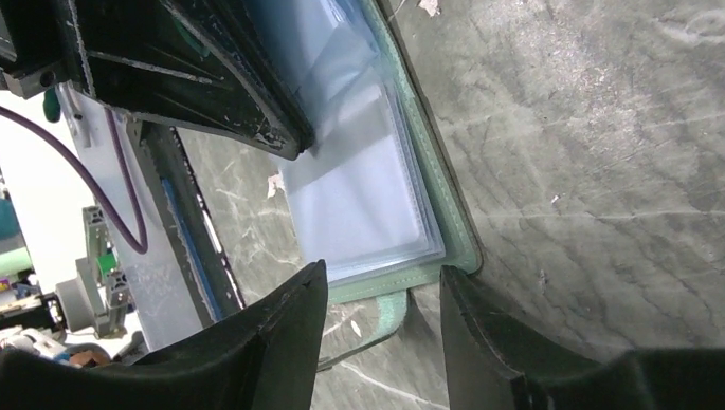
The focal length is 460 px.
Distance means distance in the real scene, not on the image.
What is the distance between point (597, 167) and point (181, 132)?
1.041 ft

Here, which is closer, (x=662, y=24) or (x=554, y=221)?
(x=662, y=24)

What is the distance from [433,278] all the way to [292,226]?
0.347 feet

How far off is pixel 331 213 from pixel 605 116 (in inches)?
4.53

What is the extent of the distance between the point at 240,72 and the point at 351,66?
1.63 inches

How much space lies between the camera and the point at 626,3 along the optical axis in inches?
3.61

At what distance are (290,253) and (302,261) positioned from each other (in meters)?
0.012

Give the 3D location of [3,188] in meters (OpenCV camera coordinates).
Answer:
(-1.873, -0.084, 2.540)

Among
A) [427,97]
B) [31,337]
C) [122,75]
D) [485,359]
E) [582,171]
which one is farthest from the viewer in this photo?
[31,337]

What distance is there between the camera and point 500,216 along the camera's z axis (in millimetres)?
131

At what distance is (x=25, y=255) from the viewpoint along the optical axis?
2.408 m

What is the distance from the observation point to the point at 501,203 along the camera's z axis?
0.130 m

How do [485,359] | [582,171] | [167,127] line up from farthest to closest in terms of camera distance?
[167,127], [582,171], [485,359]

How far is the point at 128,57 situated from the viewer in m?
0.172

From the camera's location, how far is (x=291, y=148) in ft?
0.614

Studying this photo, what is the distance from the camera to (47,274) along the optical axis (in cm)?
232.3

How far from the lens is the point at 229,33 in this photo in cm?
16.7

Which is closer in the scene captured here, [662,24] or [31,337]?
[662,24]

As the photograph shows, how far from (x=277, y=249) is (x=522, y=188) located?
17.0 cm

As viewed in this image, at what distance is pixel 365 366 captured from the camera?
21.5 centimetres

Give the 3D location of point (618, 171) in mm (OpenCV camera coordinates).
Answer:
(59, -8, 101)

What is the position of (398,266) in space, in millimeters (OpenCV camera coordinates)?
(13, 22, 164)

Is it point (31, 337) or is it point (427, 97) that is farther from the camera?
point (31, 337)
